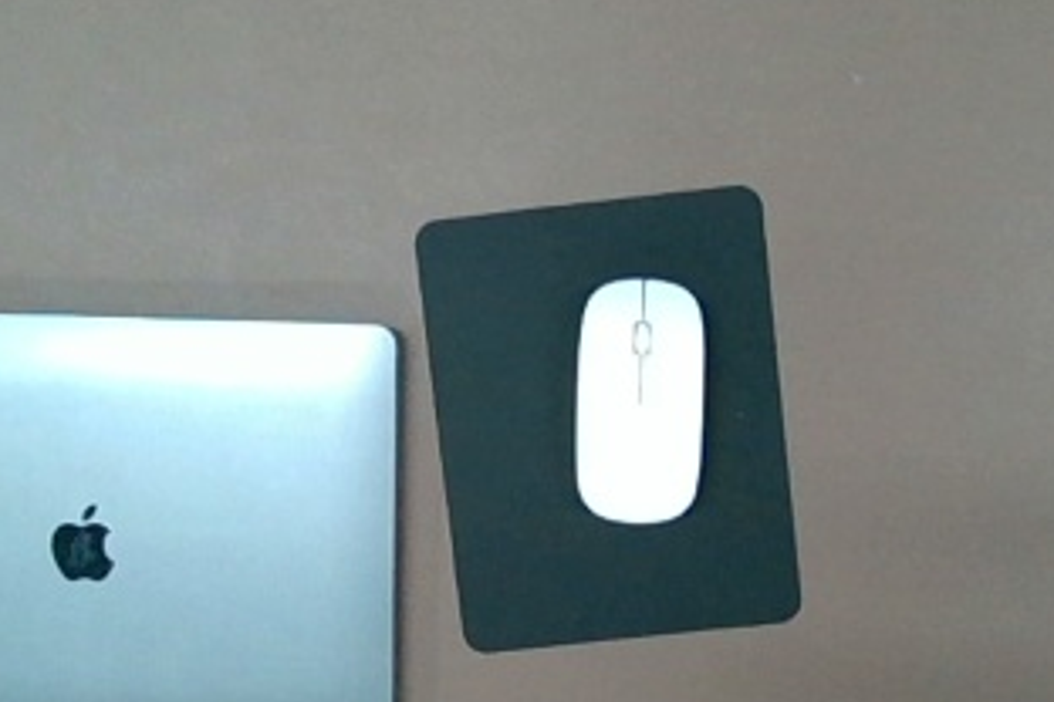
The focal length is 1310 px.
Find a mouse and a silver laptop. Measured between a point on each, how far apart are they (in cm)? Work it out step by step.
Mouse: at (640, 329), depth ~ 60.2 cm
Silver laptop: at (69, 531), depth ~ 62.7 cm
Gap in the image plane ~ 29.0 cm
Depth gap = 62.7 - 60.2 = 2.5 cm
Distance = sqrt(gap in the image plane**2 + depth gap**2) = sqrt(29.0**2 + 2.5**2) = 29.1 cm
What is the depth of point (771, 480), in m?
0.63
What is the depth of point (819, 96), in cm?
60.9
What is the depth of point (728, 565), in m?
0.63
